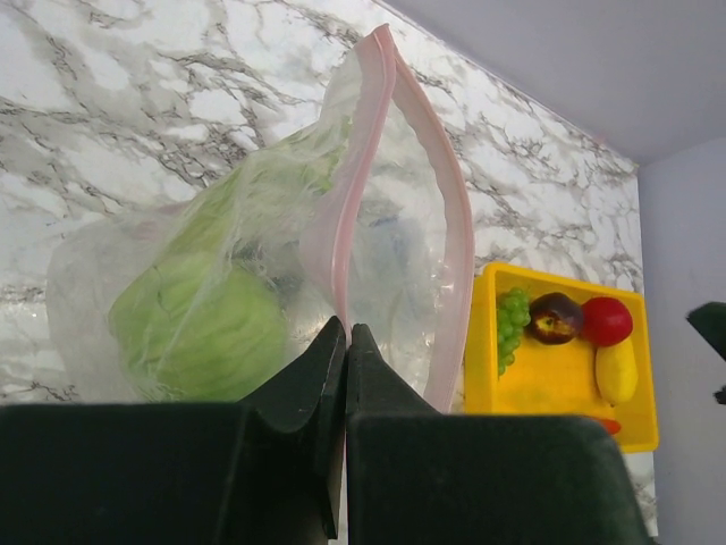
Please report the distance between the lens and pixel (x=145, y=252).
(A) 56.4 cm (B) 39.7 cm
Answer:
(B) 39.7 cm
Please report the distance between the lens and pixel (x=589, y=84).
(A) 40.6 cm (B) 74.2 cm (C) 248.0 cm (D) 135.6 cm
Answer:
(B) 74.2 cm
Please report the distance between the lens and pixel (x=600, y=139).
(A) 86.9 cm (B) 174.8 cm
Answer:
(A) 86.9 cm
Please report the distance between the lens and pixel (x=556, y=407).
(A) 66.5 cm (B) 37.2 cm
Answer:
(A) 66.5 cm
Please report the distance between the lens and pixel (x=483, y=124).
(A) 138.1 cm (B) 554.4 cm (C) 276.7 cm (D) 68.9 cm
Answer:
(D) 68.9 cm
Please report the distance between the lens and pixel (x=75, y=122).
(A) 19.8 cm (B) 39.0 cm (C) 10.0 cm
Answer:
(B) 39.0 cm
